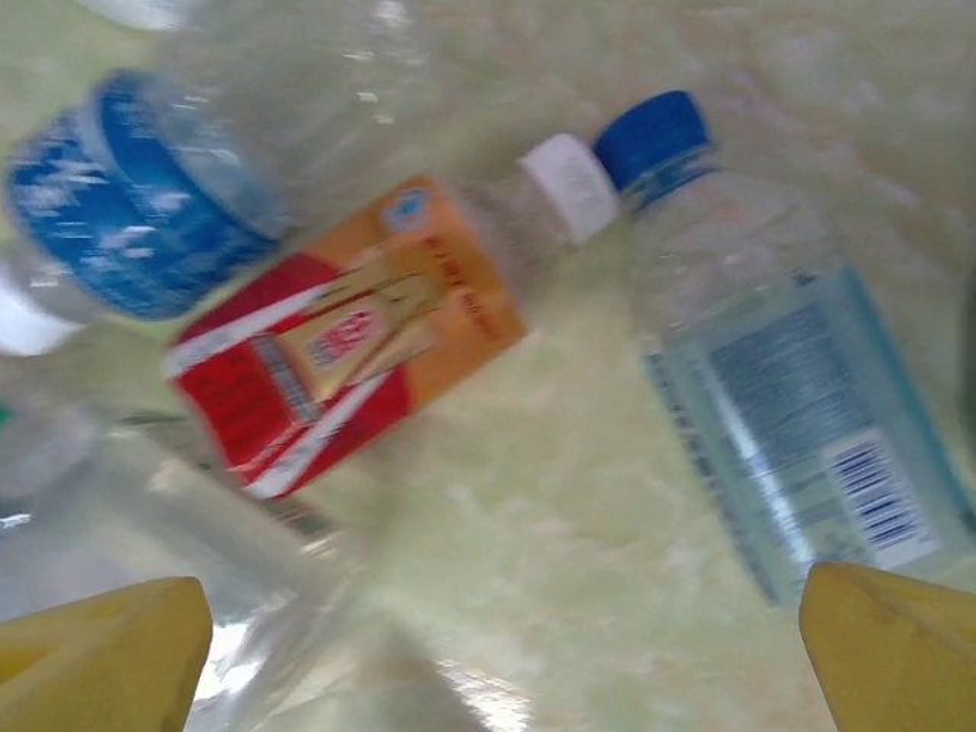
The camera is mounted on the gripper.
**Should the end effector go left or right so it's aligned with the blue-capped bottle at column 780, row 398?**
Right.

